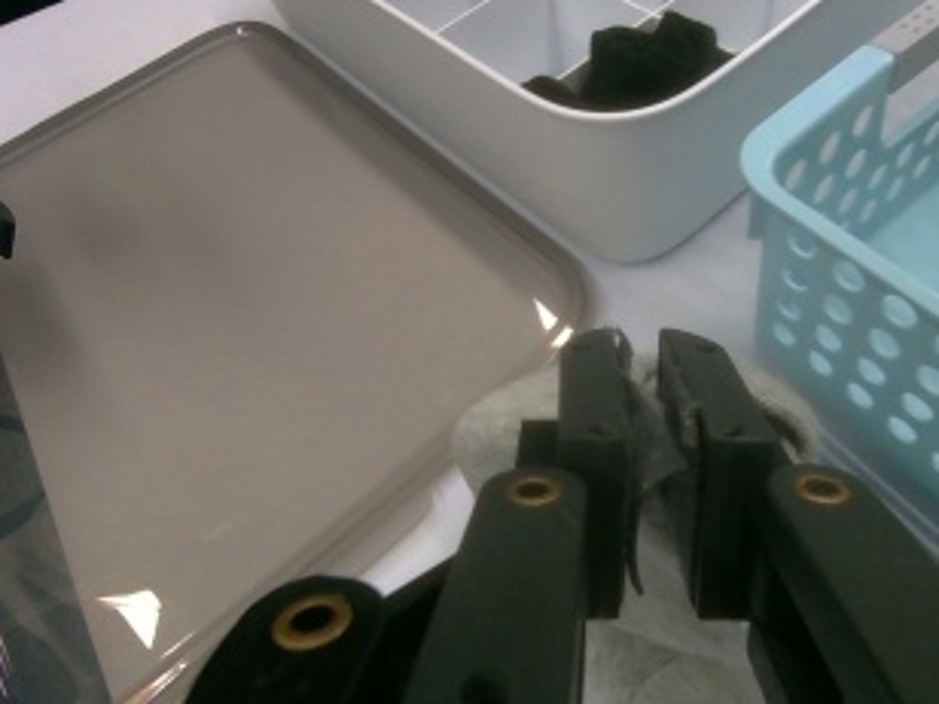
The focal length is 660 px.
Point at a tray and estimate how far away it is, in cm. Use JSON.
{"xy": [233, 324], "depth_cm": 26.9}
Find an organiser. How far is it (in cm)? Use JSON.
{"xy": [647, 187], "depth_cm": 22.0}
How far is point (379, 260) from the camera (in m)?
0.277
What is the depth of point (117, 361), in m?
0.266
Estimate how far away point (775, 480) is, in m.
0.073
